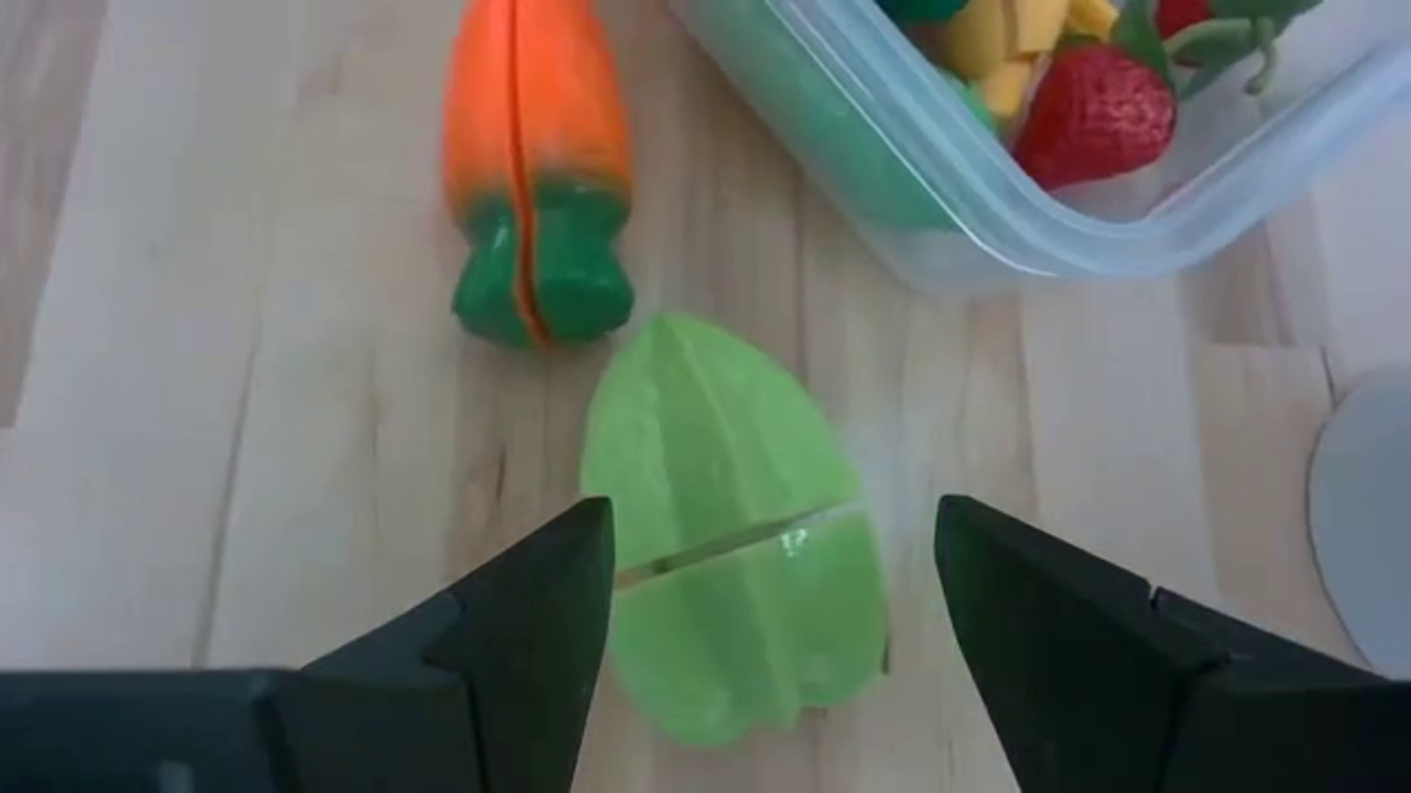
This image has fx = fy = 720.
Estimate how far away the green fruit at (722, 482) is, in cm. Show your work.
Real span ~ 7.1 cm
Endpoints: (694, 320), (765, 724)
Span in pixels = sqrt((765 - 694)**2 + (724 - 320)**2) = 410 px
Distance from the camera = focal length * real span / span in pixels = 720 * 7.1 / 410 = 12.5 cm
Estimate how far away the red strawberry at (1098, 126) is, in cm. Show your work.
Real span ~ 3.1 cm
Endpoints: (1034, 94), (1158, 157)
Span in pixels = sqrt((1158 - 1034)**2 + (157 - 94)**2) = 139 px
Distance from the camera = focal length * real span / span in pixels = 720 * 3.1 / 139 = 16.1 cm
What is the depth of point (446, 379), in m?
0.157
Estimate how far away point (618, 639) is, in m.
0.121
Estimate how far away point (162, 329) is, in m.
0.152
